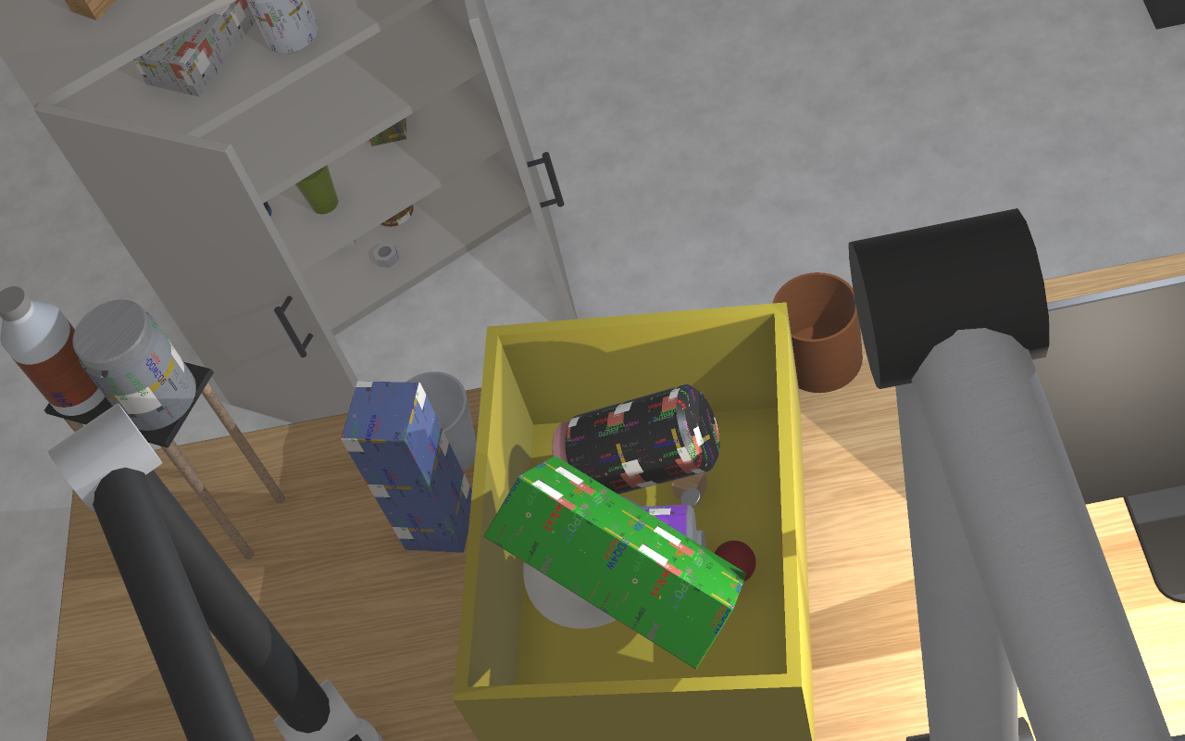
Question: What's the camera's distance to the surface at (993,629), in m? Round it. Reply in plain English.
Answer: Its depth is about 1.1 m.

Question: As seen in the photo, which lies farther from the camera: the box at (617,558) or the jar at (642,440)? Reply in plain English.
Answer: The jar is further away.

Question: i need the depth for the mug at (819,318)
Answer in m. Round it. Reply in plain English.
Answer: I'd estimate 1.7 m.

